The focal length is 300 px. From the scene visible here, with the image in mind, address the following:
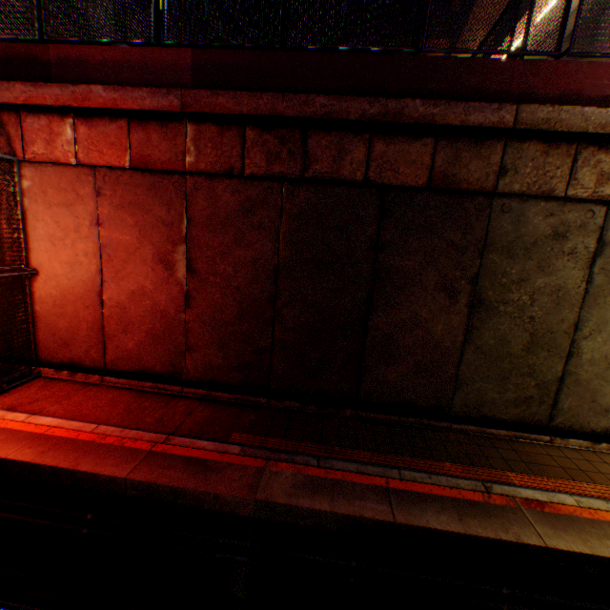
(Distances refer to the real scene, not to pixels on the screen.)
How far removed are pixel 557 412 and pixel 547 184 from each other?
4.60 m

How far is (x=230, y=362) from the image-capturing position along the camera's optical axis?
6.99 metres

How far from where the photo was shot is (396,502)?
15.0 ft

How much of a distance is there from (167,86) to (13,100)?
3.12 m

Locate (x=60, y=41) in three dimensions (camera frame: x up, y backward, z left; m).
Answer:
(5.39, -6.24, 5.00)

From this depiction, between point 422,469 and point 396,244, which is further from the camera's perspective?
point 396,244

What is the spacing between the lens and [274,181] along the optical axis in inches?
241

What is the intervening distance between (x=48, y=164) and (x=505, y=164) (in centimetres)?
925

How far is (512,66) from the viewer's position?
5445 mm

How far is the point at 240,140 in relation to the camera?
19.7 feet

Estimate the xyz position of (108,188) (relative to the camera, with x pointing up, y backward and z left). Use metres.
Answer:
(2.48, -6.49, 4.19)

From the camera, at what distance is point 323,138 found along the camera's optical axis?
229 inches

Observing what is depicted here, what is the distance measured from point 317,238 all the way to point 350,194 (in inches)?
41.5

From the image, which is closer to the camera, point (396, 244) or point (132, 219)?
point (396, 244)

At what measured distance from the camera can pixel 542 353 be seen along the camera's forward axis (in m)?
6.20

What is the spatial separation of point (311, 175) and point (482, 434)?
21.2 feet

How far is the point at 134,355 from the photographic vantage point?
7.22m

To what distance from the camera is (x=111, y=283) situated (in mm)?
6949

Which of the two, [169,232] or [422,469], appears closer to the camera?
[422,469]

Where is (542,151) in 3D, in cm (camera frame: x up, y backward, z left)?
(276, -547, -427)

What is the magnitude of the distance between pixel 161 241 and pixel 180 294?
3.92 feet

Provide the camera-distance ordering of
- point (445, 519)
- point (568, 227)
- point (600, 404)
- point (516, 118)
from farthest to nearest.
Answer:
point (600, 404) > point (568, 227) > point (516, 118) > point (445, 519)

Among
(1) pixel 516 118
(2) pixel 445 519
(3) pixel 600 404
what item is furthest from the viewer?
(3) pixel 600 404
